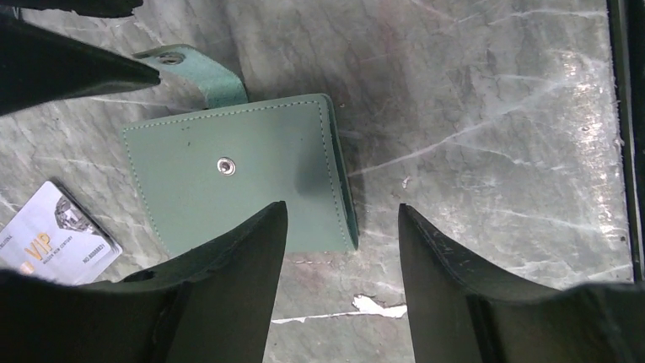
For a narrow frame that holds only half the photo, left or right, which half should go in so the silvery-white card at [55, 245] is included? Answer: left
If the gripper shifted slightly left, as seen from its camera, would its distance to the silvery-white card at [55, 245] become larger or smaller? Answer: smaller
